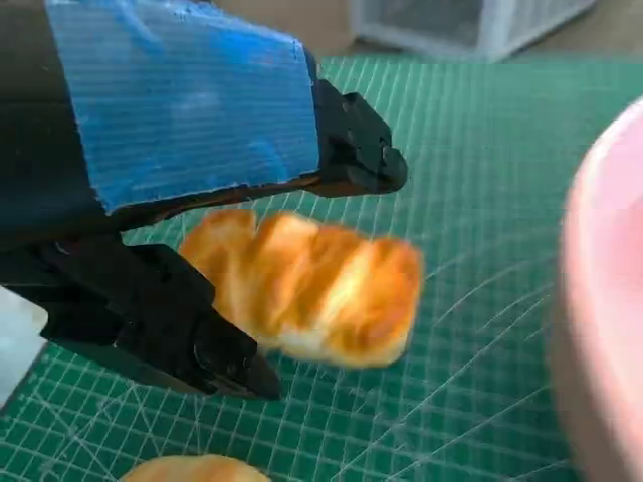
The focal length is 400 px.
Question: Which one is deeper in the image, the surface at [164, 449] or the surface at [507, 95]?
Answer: surface at [507, 95]

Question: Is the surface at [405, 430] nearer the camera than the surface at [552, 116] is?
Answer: Yes

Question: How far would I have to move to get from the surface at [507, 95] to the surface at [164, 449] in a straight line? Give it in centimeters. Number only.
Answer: 28.8

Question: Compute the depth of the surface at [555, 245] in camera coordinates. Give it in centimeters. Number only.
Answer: 19.4

